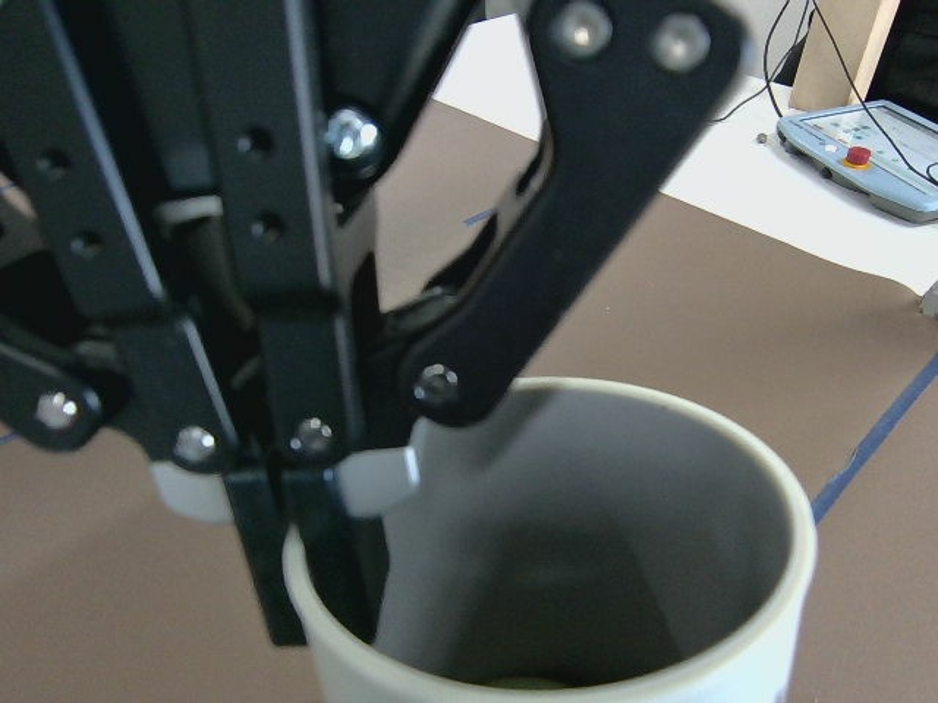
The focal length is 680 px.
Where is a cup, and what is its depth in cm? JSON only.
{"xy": [601, 545], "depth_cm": 15.8}
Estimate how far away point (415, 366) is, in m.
0.096
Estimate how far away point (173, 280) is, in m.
0.095
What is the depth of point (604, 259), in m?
0.086
